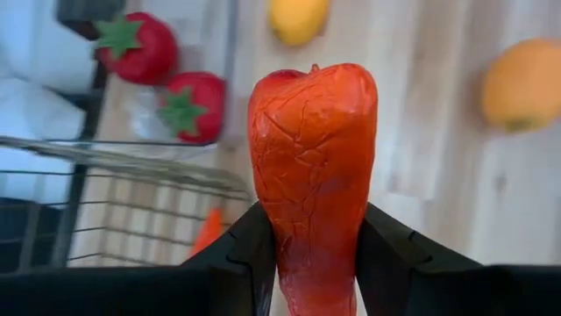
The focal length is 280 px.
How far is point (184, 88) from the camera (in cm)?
23.6
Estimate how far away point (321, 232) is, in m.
0.083
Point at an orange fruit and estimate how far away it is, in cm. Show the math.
Location: (522, 78)
Endpoints: (521, 41), (521, 131)
Size in pixels = 131 - 41 = 90 px
True size: about 7.3 cm
Depth = focal length * true size / size in pixels = 280 * 7.3 / 90 = 22.7 cm
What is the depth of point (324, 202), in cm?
7.8
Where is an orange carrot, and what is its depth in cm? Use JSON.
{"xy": [314, 108], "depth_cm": 6.8}
